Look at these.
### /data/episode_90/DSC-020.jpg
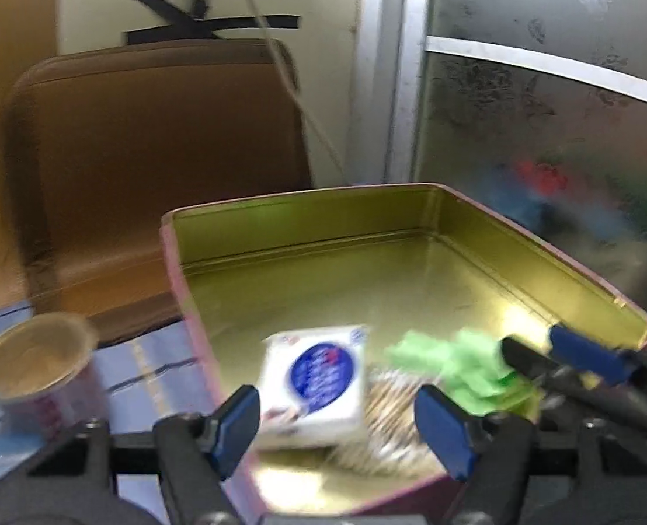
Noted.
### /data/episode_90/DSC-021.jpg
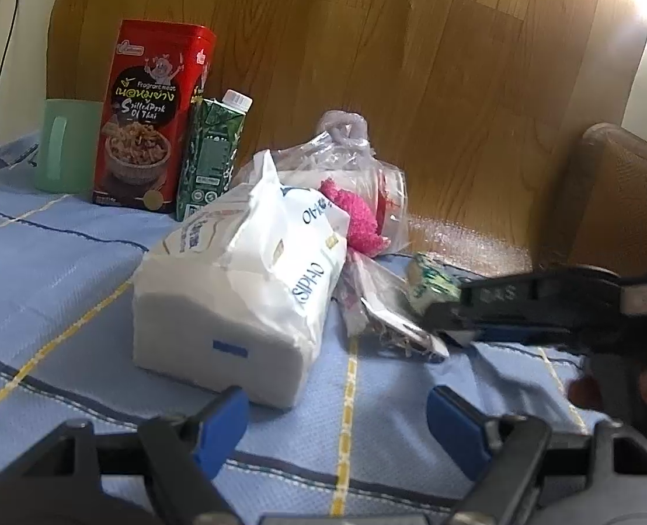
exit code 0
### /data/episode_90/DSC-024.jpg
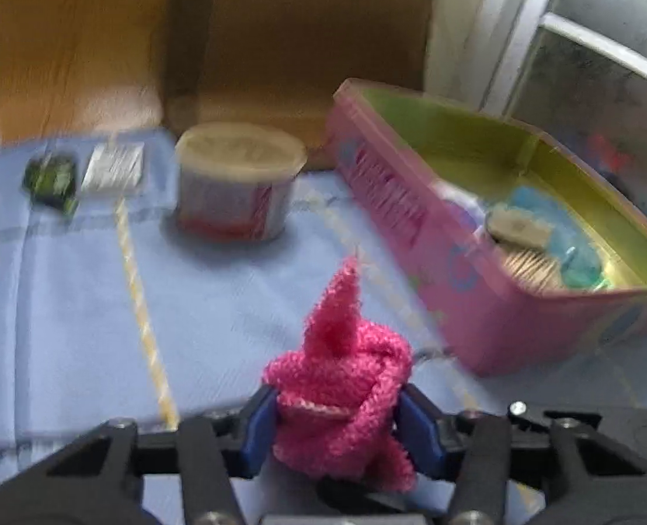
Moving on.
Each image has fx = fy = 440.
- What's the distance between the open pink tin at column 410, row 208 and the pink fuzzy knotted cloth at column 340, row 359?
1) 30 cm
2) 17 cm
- 2) 17 cm
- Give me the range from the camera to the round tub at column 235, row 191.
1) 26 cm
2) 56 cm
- 1) 26 cm
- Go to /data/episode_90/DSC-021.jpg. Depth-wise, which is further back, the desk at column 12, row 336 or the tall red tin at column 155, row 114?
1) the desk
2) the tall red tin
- 2) the tall red tin
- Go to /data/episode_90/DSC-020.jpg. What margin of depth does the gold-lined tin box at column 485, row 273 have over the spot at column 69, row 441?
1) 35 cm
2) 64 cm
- 1) 35 cm
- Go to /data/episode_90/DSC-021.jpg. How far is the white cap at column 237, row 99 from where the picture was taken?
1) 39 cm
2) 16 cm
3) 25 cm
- 1) 39 cm
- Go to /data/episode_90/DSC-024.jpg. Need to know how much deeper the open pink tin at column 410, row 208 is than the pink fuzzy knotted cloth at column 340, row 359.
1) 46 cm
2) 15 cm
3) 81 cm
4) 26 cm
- 2) 15 cm
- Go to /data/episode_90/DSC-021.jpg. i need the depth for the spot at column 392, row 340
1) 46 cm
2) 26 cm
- 2) 26 cm
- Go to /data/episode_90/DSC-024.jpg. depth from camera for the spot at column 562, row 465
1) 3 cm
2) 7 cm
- 2) 7 cm
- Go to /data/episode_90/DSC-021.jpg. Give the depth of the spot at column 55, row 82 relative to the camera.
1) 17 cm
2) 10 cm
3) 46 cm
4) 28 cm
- 3) 46 cm
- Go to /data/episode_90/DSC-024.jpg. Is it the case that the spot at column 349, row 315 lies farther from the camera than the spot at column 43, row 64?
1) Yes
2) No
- 2) No
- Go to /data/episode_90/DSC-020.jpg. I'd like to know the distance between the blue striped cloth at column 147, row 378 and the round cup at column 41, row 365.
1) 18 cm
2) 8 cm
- 2) 8 cm
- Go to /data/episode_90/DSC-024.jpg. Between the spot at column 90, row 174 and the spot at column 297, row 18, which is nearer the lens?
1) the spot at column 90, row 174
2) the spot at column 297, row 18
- 1) the spot at column 90, row 174
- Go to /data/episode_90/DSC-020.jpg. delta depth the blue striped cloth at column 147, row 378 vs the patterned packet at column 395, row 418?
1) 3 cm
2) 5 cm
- 2) 5 cm
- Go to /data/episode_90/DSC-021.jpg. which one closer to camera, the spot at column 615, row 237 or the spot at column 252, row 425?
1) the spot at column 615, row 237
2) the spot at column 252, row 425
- 2) the spot at column 252, row 425
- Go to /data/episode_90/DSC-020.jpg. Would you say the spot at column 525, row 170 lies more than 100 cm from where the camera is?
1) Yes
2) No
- 2) No
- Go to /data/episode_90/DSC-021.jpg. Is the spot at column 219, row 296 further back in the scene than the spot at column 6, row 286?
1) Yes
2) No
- 2) No
